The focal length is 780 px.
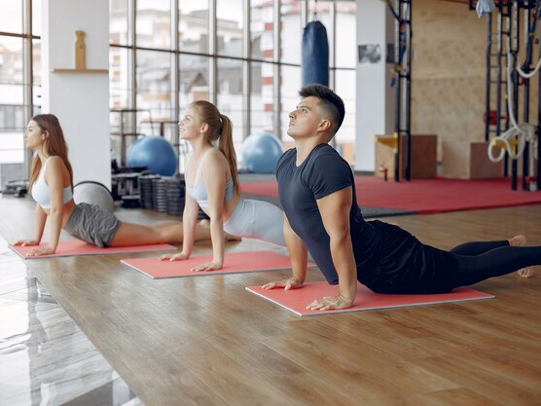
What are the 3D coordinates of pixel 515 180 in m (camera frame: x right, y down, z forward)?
(2.74, -0.25, 8.68)

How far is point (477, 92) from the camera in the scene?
1457 cm

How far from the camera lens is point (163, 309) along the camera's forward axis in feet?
9.93

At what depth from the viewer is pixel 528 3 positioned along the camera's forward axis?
8.03 metres

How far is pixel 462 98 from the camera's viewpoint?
581 inches

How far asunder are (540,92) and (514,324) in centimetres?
596

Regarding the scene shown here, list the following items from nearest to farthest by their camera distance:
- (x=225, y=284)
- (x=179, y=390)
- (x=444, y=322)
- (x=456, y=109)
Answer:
(x=179, y=390), (x=444, y=322), (x=225, y=284), (x=456, y=109)

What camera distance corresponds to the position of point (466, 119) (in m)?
14.8

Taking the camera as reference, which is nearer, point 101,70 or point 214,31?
point 101,70

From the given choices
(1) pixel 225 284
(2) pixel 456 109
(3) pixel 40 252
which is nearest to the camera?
(1) pixel 225 284

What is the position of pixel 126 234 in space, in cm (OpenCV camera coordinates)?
(-86, 19, 466)

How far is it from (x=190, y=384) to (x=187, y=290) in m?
1.32

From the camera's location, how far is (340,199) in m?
2.82

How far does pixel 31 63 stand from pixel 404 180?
504 centimetres

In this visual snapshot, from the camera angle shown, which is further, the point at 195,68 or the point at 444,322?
the point at 195,68

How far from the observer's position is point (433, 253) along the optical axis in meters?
3.05

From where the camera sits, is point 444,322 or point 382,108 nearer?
point 444,322

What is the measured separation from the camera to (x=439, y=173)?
40.5 ft

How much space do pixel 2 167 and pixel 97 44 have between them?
10.6 feet

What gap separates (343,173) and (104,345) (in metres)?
1.04

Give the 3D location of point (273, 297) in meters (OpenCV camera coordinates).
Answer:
(0.01, 0.38, 3.15)

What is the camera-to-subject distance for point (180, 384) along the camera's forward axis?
2083 mm

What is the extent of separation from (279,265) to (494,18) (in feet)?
39.7
